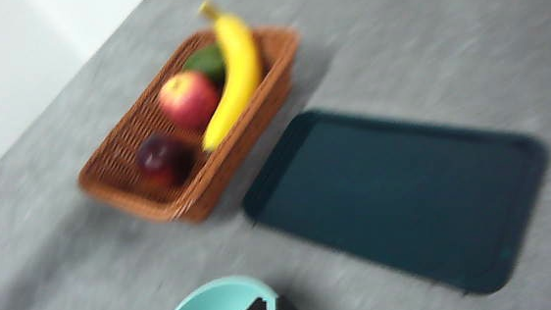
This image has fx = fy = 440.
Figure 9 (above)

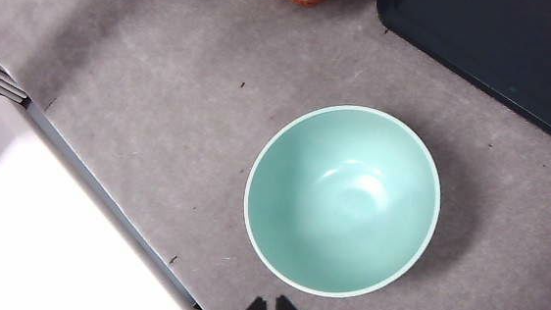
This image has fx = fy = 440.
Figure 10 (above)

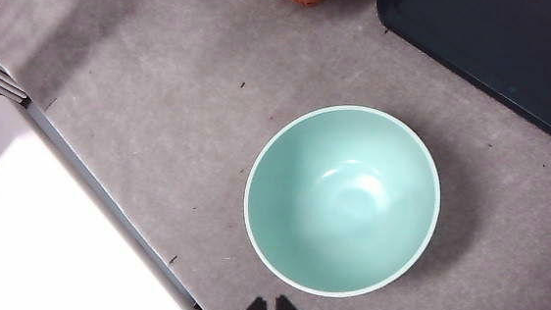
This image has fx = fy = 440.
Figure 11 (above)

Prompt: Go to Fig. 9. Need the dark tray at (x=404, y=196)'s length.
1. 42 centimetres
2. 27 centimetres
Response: 2. 27 centimetres

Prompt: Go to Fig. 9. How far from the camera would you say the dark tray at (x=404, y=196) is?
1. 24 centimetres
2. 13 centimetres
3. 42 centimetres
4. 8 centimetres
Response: 3. 42 centimetres

